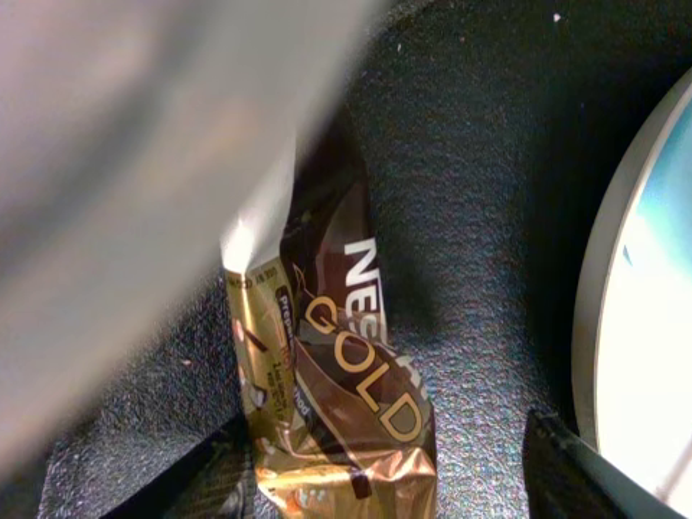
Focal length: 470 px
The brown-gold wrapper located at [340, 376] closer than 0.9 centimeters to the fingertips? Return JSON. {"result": false}
